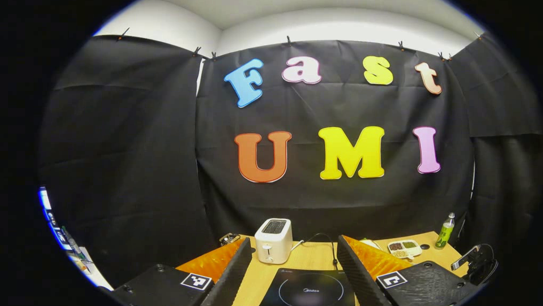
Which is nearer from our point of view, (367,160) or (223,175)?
(367,160)

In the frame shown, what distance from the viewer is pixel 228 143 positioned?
0.992m

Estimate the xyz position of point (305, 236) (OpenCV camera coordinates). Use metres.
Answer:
(0.179, 0.527, 0.837)

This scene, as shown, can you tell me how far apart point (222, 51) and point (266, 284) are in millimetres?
1697

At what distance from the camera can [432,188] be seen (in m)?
0.635

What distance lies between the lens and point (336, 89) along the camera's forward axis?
86.3 centimetres

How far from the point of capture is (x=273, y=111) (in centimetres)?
95.9

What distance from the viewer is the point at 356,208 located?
0.778 m

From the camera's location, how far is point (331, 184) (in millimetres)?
843

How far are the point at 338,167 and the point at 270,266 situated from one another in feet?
2.107

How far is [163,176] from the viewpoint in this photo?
2.574 ft

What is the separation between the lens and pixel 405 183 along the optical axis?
704mm

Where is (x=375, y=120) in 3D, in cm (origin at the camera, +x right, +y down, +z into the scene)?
(55.4, -21.7, 79.2)

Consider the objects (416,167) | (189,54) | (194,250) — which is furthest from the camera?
(189,54)

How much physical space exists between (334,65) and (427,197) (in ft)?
3.479

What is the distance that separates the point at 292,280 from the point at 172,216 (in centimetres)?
71.9

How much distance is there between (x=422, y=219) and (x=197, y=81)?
1.788 m

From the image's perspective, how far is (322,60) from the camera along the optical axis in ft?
2.926

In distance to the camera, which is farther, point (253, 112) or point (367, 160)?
point (253, 112)

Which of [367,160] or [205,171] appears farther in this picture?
[205,171]

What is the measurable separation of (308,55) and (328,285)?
132.2 cm

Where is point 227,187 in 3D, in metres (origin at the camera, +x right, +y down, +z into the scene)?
(-0.264, 0.223, 0.960)

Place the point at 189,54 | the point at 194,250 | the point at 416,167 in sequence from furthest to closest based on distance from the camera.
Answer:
the point at 189,54
the point at 194,250
the point at 416,167
